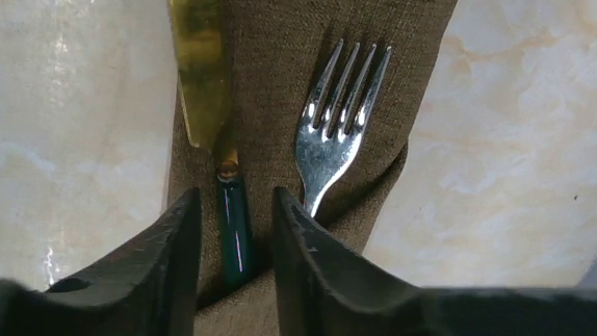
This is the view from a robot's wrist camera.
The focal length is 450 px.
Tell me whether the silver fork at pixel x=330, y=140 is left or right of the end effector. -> Pretty sure it's right.
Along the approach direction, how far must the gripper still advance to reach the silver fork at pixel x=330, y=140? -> Approximately 1.9 cm.
